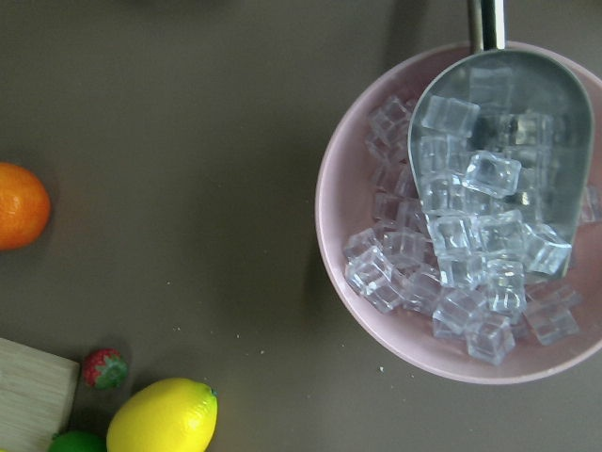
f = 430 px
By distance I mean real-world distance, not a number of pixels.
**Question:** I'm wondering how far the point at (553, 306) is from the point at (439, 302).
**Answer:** approx. 2.7 inches

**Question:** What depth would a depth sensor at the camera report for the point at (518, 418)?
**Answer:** approx. 13.7 inches

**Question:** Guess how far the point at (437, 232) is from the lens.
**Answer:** approx. 10.6 inches

